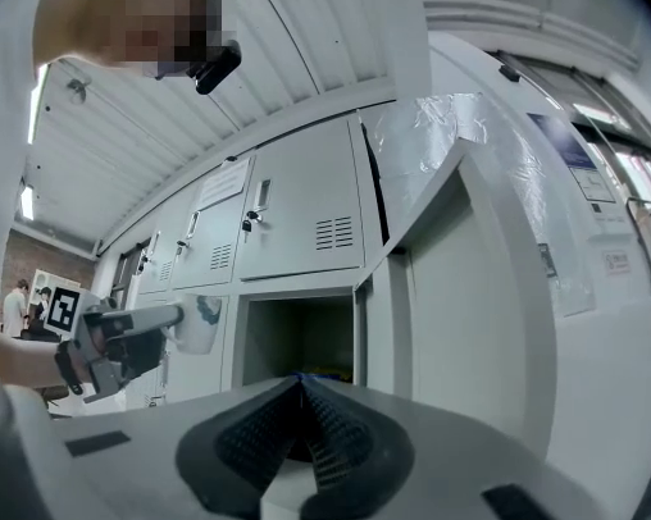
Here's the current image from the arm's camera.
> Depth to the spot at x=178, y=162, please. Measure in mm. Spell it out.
one thousand five hundred seventy-four millimetres
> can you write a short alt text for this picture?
a wrist camera view of a gripper facing an open locker while another gripper holds a cup.
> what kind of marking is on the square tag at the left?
it has a blocky black and white pattern, like a fiducial marker.
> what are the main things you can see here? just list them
lockers, keys, grippers, a cup, people
